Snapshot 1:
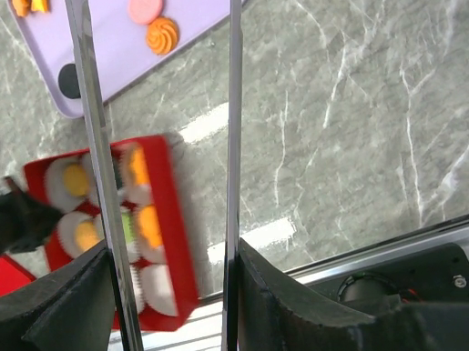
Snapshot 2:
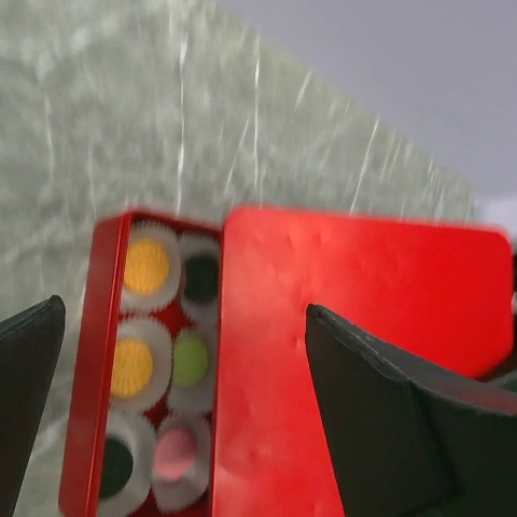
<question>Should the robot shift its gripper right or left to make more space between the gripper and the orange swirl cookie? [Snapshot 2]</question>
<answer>right</answer>
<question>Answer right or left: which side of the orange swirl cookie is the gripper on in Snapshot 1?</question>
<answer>right</answer>
